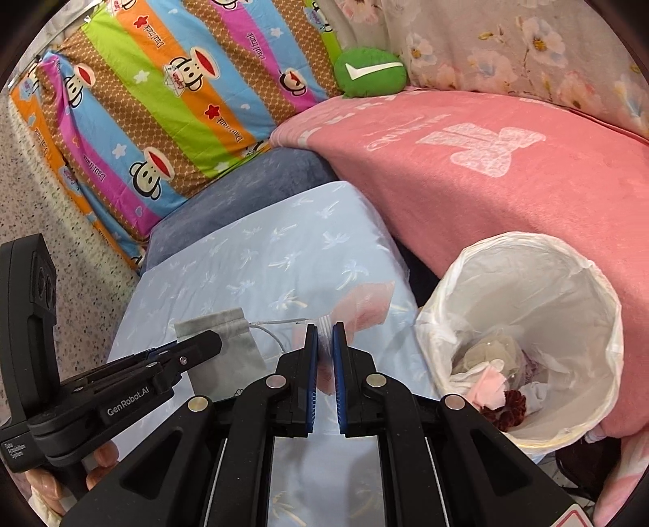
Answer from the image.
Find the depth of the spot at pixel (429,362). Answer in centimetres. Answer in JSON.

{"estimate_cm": 20.2}

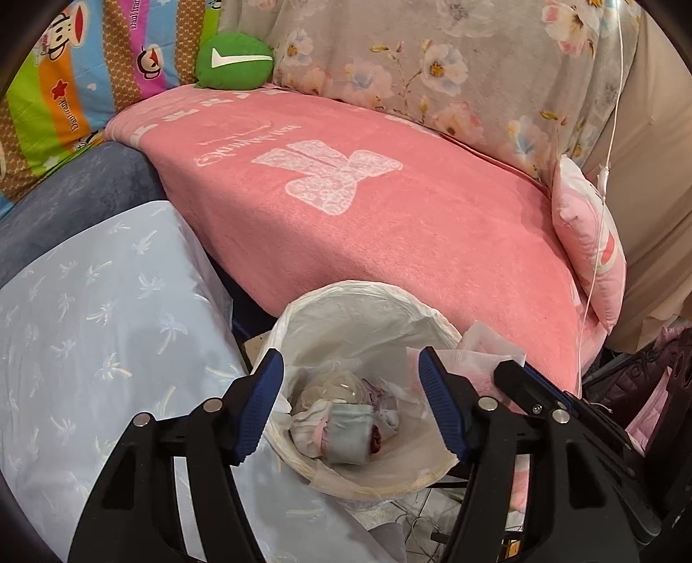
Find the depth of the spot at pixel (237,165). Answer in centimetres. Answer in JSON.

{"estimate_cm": 40.6}

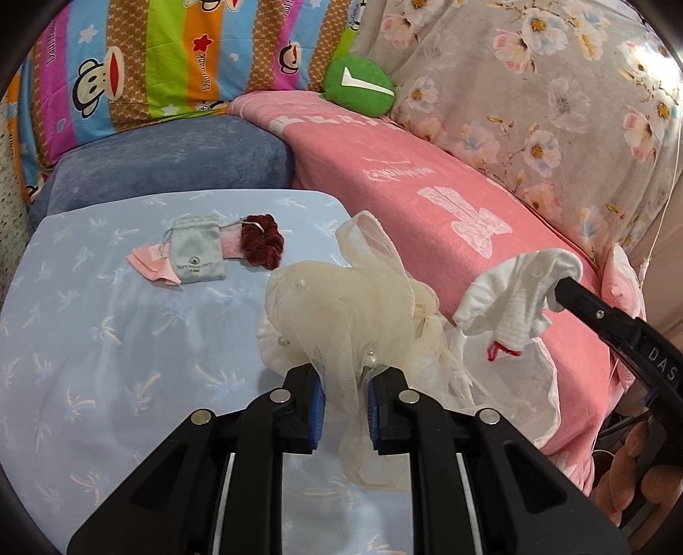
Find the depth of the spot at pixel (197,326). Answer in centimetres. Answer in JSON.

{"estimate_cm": 25.1}

